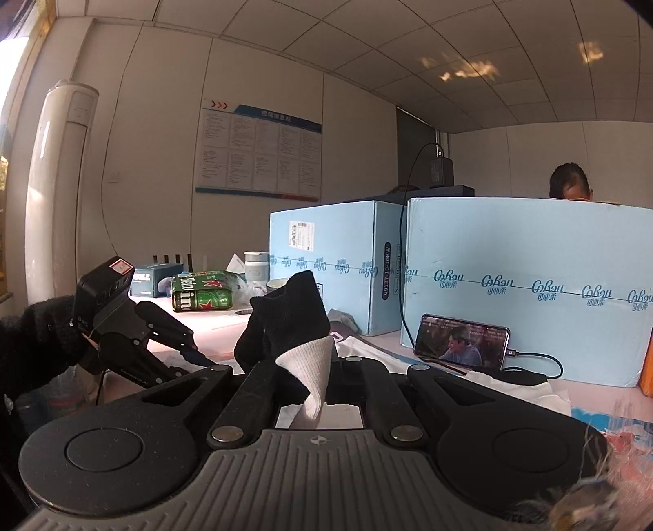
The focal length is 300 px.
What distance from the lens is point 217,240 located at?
220.3cm

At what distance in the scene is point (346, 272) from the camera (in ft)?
2.162

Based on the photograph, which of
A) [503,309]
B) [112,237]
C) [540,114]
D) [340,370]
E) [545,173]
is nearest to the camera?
[340,370]

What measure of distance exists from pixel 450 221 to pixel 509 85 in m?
3.077

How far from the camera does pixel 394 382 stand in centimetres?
8.0

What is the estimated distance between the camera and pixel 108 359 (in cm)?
26.4

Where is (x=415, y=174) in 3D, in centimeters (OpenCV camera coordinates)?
(125.3, -125.1, 361.7)

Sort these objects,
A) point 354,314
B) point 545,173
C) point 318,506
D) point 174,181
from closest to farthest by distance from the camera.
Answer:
point 318,506 < point 354,314 < point 174,181 < point 545,173

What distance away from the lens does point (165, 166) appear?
6.218 feet

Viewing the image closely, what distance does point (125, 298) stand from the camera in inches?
13.05

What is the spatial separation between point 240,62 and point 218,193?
118.7 centimetres

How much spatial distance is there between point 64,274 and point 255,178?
1.601m

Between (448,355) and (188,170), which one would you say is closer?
(448,355)

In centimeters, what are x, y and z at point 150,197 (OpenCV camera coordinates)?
(-116.6, -52.5, 186.0)

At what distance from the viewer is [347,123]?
2.845 metres

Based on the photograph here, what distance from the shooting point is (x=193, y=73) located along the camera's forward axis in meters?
1.878

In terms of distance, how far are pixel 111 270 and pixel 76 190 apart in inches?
59.28

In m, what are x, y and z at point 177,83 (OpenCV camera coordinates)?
(-1.066, -1.443, 1.823)

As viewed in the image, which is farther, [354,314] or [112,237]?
[112,237]

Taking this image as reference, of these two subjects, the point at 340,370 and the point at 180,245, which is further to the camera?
the point at 180,245

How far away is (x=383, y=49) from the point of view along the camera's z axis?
210.2 centimetres

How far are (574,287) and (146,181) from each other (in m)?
2.267

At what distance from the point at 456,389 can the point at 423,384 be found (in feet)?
0.034
